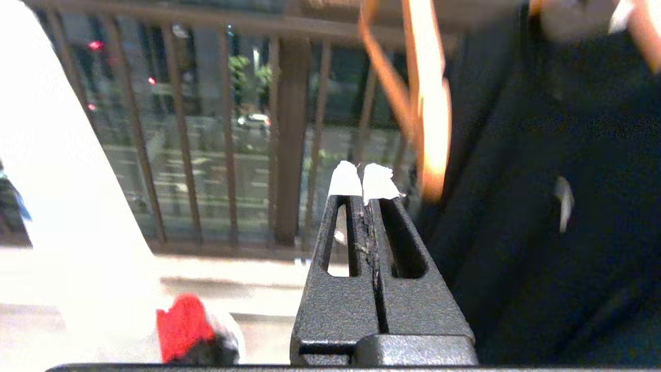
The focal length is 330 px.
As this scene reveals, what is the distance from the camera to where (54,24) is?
2.668 feet

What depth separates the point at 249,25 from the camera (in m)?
0.81

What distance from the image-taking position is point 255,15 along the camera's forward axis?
0.81 m

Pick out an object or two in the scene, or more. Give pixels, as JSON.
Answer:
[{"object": "garment", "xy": [66, 206]}]
